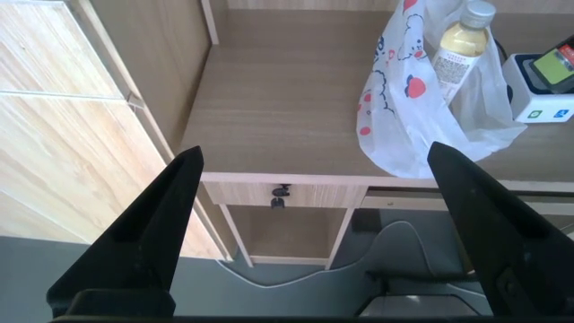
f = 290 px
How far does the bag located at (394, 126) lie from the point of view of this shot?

Roughly 17.1 in from the viewpoint.

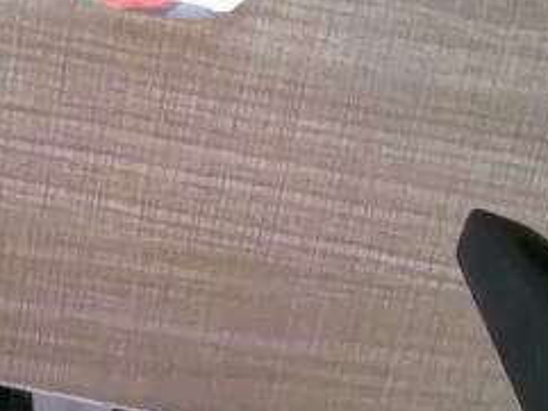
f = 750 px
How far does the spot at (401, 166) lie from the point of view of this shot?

Roughly 9.0 in from the viewpoint.

